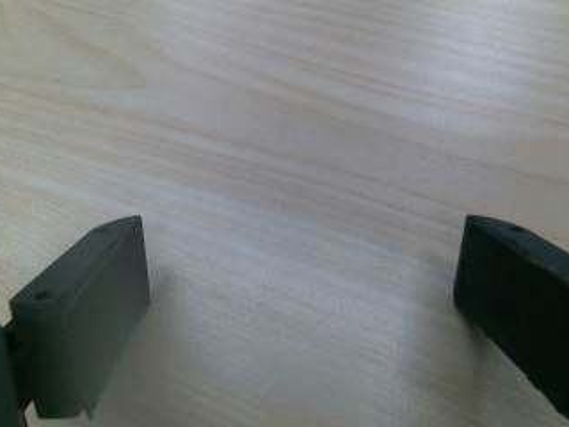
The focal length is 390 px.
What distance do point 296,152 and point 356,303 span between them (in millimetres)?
51

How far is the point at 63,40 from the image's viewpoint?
0.484 ft

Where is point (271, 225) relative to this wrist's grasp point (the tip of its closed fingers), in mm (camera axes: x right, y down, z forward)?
(-7, -3, 0)

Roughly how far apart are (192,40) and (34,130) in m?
0.067

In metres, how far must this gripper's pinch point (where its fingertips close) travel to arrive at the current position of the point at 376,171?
0.033

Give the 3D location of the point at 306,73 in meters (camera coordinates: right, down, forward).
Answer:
(0.008, -0.051, 0.142)

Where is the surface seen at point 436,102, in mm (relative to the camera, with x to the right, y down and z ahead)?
(53, -39, 137)

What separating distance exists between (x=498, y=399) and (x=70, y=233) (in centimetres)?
12.0

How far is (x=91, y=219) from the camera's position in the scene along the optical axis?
0.112m

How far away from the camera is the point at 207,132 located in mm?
128

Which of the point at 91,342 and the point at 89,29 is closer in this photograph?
the point at 91,342

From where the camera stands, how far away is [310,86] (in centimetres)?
13.9

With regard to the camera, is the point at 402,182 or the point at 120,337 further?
the point at 402,182

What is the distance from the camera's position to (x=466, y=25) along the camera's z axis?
0.157 metres

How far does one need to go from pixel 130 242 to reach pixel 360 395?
0.063m

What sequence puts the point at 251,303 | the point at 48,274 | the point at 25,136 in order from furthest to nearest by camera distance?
the point at 25,136
the point at 251,303
the point at 48,274

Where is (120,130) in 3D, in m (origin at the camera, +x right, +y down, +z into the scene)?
(-0.055, -0.028, 0.127)

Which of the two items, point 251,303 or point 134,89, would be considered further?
point 134,89

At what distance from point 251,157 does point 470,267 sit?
0.070m

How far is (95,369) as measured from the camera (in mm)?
65

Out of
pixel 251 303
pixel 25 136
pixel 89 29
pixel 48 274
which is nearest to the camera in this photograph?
pixel 48 274

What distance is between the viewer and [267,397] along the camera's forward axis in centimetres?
9.1

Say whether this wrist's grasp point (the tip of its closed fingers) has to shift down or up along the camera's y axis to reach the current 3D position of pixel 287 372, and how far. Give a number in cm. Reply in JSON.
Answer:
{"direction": "down", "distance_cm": 3.2}

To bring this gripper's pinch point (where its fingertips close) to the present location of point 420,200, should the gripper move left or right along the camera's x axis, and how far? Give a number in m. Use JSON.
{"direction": "right", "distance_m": 0.037}

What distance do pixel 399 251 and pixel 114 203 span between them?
0.084 metres

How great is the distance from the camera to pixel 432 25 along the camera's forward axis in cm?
15.7

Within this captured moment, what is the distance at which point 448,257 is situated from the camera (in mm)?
110
